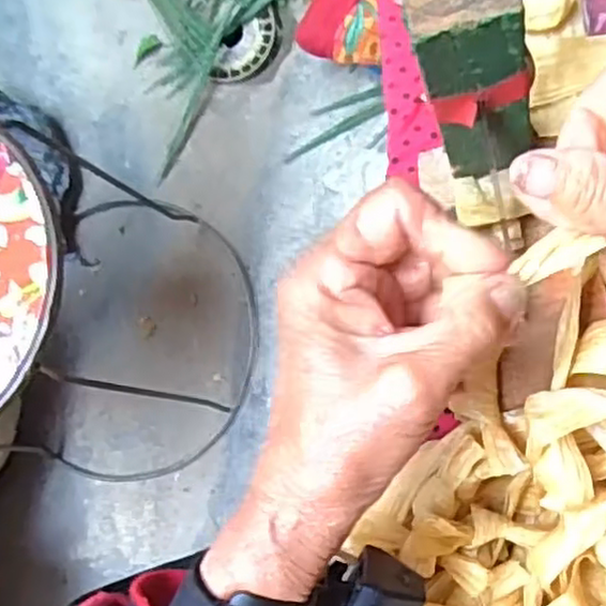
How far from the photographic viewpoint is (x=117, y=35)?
40.66 inches

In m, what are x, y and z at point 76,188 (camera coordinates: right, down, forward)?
(-0.263, -0.125, 1.000)

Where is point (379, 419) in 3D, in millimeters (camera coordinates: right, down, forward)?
(24, 36, 225)

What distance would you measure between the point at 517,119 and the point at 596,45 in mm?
72

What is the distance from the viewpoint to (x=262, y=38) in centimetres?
97.4

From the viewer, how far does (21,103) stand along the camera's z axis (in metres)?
1.028

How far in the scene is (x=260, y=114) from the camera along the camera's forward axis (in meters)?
0.955

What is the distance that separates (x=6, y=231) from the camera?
0.661 metres

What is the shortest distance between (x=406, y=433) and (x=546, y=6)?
0.230 meters

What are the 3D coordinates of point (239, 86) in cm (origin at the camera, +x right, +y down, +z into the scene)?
(-6.5, -24.5, 97.6)

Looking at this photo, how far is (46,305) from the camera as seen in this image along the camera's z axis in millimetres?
638

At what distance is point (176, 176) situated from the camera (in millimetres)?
987

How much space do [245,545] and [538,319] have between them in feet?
0.589

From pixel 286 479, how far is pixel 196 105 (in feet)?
2.648

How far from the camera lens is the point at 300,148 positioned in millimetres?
892

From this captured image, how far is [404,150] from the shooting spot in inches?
15.51
